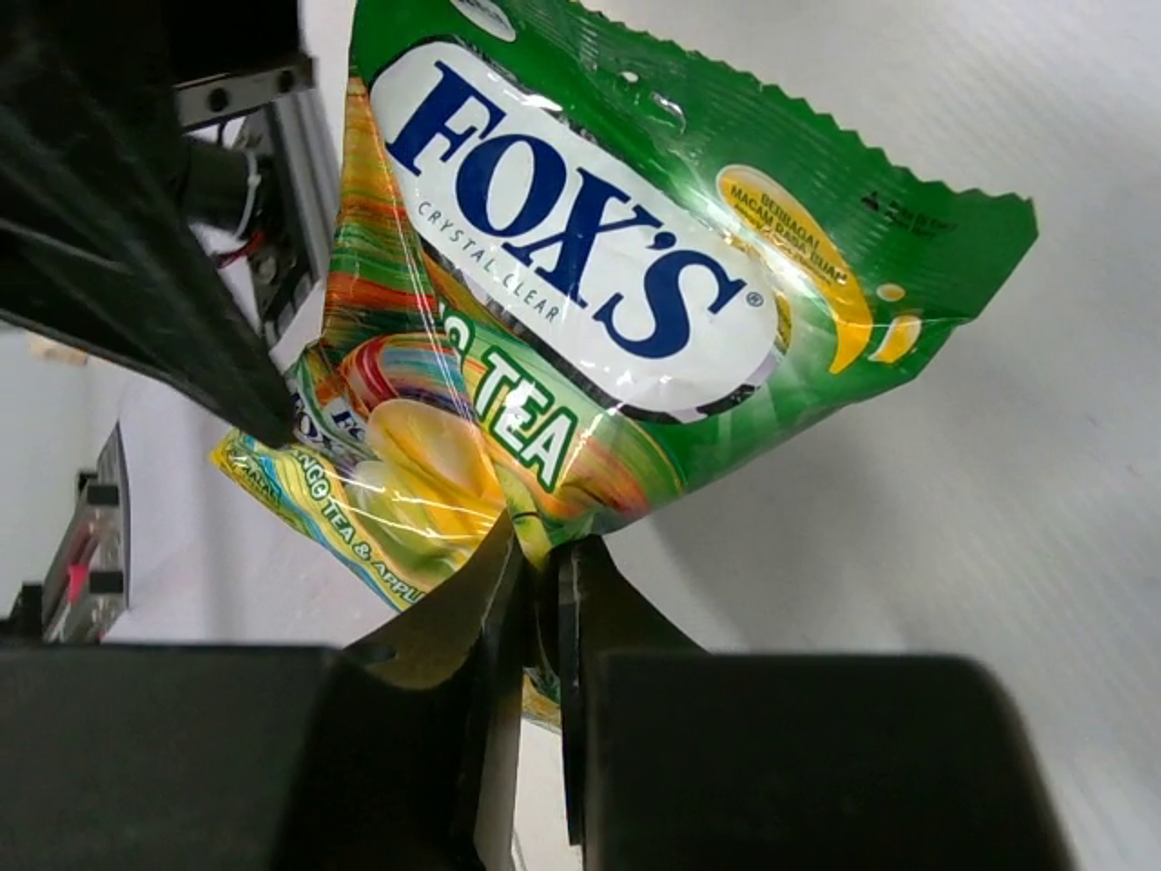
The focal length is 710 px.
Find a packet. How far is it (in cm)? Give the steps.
Position in the image: (619, 267)
Edge pixels: (521, 544), (720, 64)
Apparent span = √((720 - 521)² + (544 - 64)²) = 520 px
True span ≈ 8.2 cm
Depth = focal length × true span / apparent span = 710 × 8.2 / 520 = 11.2 cm
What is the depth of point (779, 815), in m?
0.030
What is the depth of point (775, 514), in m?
0.217
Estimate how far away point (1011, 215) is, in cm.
9.8
